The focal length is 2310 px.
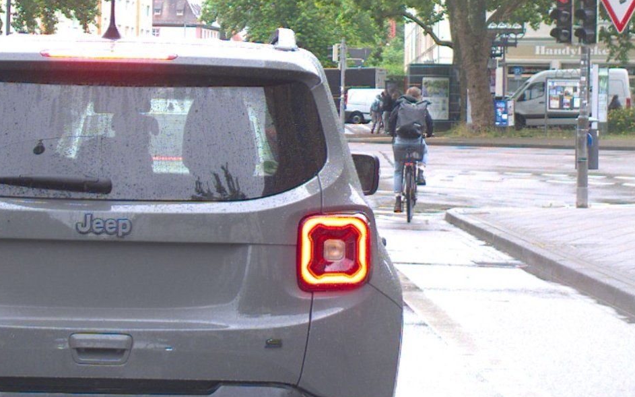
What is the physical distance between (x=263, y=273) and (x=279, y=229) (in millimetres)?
326

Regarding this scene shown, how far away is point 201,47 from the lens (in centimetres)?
734

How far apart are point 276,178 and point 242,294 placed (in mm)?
344

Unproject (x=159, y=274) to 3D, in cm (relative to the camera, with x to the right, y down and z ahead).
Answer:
(-44, 21, 642)

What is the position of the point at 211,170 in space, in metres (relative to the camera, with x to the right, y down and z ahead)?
(-0.30, -0.08, 6.45)

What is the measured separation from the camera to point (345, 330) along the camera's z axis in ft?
21.5

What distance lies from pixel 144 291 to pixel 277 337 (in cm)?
39

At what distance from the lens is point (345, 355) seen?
21.5 feet

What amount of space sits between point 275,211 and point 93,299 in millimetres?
566

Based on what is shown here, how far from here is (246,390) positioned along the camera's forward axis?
6421 millimetres

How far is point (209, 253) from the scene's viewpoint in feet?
21.2

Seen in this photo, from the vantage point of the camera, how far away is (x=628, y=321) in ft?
53.3

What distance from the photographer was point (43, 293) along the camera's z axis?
645cm

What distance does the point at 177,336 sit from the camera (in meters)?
6.44

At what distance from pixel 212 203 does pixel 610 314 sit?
1065 centimetres

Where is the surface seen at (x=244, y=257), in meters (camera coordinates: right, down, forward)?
(-0.21, 0.16, 6.50)

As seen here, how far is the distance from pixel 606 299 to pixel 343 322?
40.4 feet

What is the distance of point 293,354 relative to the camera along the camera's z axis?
21.3 feet
